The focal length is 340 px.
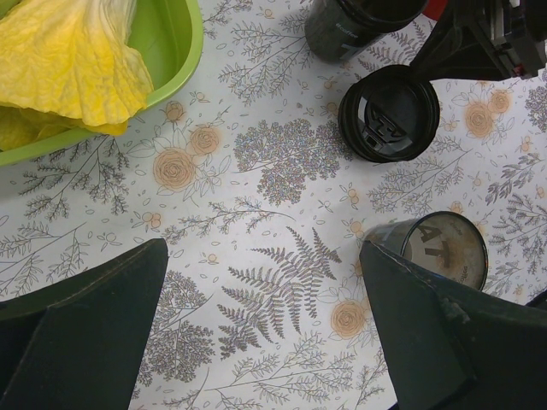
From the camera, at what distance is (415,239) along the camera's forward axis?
357 mm

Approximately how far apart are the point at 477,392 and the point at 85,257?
310mm

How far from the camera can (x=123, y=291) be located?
4.18 inches

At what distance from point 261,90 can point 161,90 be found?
0.128 m

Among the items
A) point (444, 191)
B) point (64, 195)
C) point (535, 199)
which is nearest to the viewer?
point (64, 195)

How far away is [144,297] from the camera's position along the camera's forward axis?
0.125m

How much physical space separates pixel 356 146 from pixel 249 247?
5.81 inches

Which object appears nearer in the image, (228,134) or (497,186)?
(228,134)

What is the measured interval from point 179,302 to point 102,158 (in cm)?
15.2

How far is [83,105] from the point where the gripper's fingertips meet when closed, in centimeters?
12.9

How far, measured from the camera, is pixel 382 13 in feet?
0.873

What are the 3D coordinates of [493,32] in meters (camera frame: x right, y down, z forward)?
(0.140, -0.109, 0.204)

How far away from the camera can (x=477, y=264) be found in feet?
0.971

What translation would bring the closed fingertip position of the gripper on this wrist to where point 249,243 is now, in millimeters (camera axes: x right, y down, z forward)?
(-15, 18, 187)

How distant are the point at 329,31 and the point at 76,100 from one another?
8.82 inches

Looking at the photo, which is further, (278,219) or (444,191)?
(444,191)

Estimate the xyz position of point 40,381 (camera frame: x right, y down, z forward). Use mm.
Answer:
(-47, 36, 68)

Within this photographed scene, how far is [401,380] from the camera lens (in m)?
0.106

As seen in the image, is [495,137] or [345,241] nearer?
[345,241]

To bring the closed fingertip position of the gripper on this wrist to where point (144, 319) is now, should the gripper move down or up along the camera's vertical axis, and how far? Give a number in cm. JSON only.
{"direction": "down", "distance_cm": 2.4}

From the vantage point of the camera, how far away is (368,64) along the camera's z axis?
14.74 inches

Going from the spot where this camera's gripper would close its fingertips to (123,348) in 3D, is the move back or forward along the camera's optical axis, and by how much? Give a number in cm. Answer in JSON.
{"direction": "back", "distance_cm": 4.2}

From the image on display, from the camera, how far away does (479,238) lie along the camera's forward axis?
28.9 centimetres

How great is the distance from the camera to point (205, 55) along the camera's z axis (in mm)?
332

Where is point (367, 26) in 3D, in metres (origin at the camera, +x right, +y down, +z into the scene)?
(0.081, -0.146, 0.267)

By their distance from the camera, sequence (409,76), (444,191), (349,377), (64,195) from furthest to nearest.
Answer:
(444,191), (349,377), (409,76), (64,195)

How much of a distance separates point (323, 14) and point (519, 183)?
330mm
